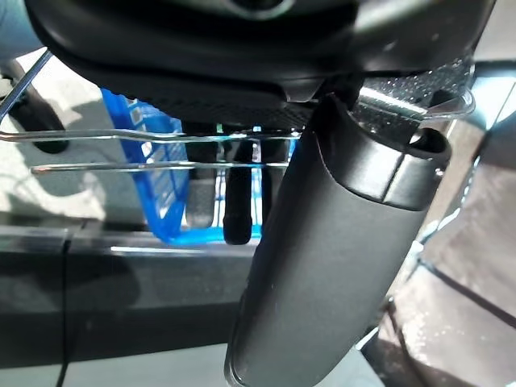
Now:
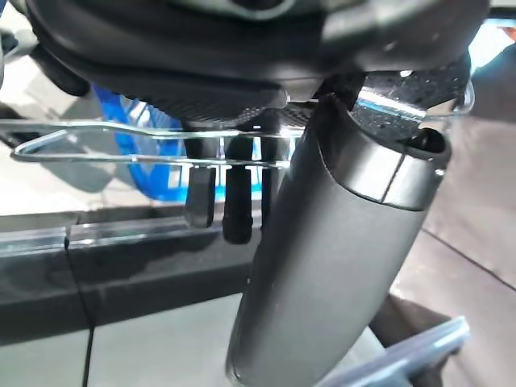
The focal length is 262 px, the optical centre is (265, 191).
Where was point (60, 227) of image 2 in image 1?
[61, 231]
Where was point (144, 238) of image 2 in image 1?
[151, 254]
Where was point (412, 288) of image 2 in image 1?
[439, 353]
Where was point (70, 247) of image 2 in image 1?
[68, 252]
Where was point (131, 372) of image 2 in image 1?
out of view
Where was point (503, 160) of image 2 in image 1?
out of view
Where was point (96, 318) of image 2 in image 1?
[72, 352]
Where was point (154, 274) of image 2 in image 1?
[152, 301]
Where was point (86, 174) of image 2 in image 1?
[101, 180]
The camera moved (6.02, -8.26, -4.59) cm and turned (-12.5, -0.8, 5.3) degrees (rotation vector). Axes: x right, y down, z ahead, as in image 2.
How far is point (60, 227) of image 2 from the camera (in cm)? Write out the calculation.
Same point in image 1: (61, 231)
Lens distortion: small
With the camera's turn undone = (61, 231) rotated by (12.5, 0.8, -5.3) degrees = (72, 191)
Shift in y = 191 - 227 = -36 px
Pixels from centre = 191 - 191 = 0 px
Depth = (focal length * move down - pixels from centre * move ahead) / shift = (262 * (-8.26) - 0 * (-4.59)) / (-36) = (-2164.12 - 0) / (-36) = -2164.12 / (-36) = 60.1 cm
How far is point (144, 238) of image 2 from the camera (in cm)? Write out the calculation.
Same point in image 1: (151, 254)
Lens distortion: small
With the camera's turn undone = (151, 254) rotated by (12.5, 0.8, -5.3) degrees = (162, 205)
Shift in y = 205 - 238 = -33 px
Pixels from centre = 205 - 191 = 14 px
Depth = (focal length * move down - pixels from centre * move ahead) / shift = (262 * (-8.26) - 14 * (-4.59)) / (-33) = (-2164.12 - (-64.26)) / (-33) = -2099.86 / (-33) = 63.6 cm
